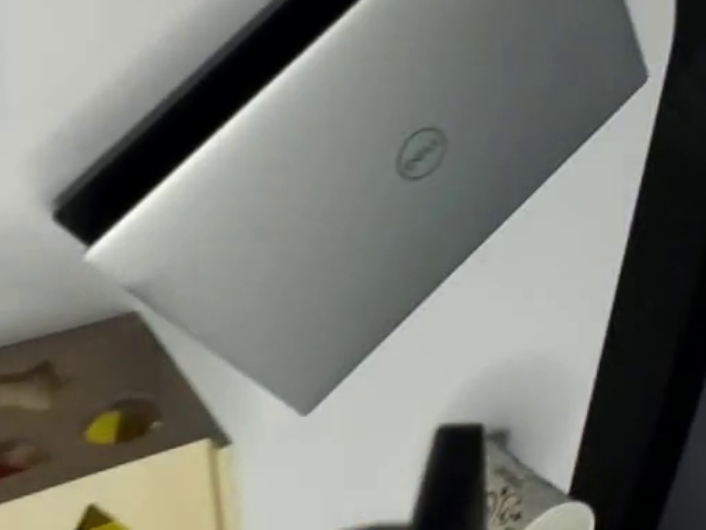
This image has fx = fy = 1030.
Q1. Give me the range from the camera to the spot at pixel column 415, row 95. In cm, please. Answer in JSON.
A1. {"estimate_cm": 63.5}

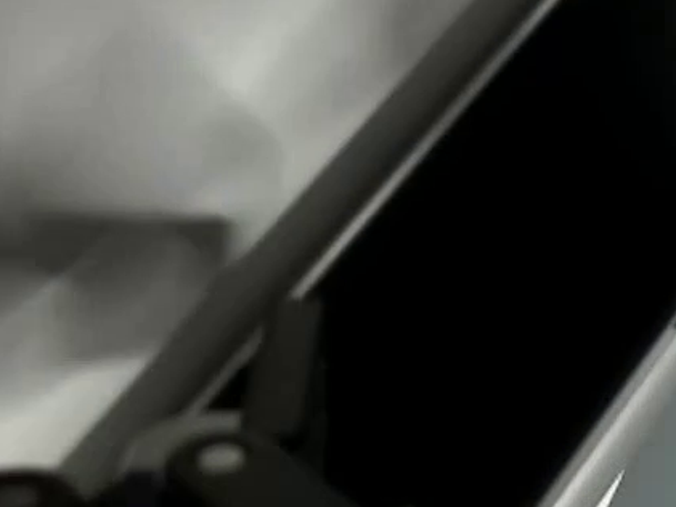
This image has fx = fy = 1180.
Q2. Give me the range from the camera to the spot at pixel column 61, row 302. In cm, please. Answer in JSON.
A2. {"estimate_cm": 14.5}

